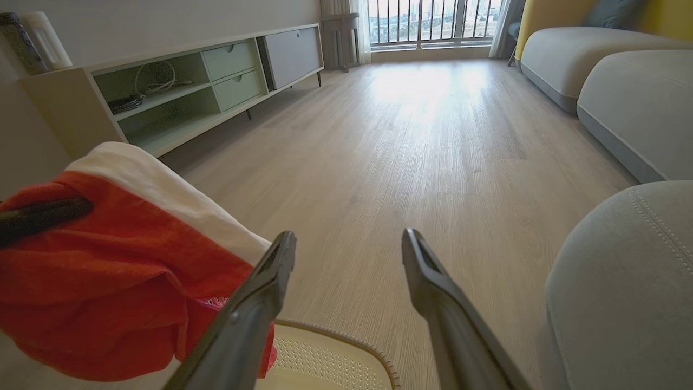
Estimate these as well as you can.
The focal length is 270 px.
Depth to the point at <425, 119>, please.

~61.9 in

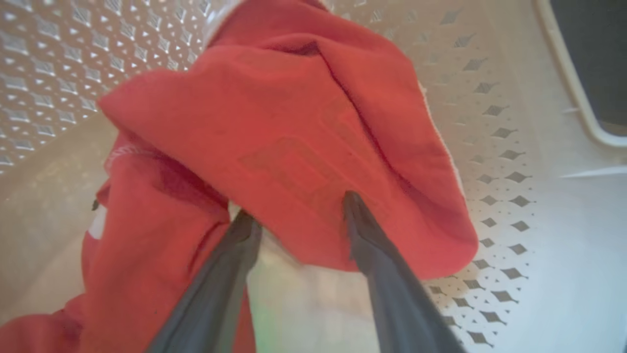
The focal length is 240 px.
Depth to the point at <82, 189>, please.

~5.5 in

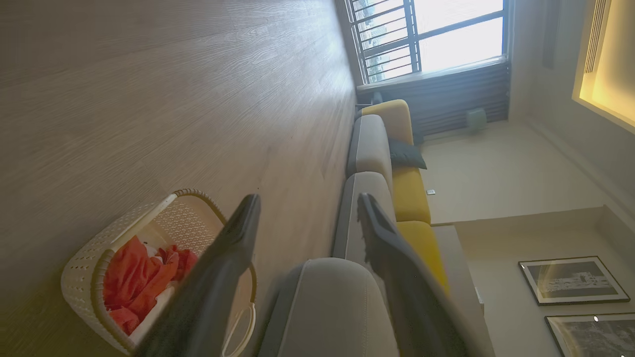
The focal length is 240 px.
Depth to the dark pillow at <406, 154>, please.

~107.3 in

